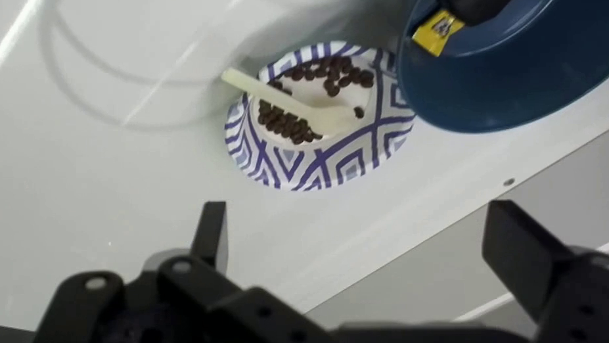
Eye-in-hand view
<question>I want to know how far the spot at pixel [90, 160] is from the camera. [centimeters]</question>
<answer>38 cm.</answer>
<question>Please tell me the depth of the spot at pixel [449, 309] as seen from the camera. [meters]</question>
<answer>0.63 m.</answer>
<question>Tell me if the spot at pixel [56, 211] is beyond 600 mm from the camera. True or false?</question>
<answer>False.</answer>
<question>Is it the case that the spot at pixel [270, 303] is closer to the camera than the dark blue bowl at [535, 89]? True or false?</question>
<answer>True.</answer>
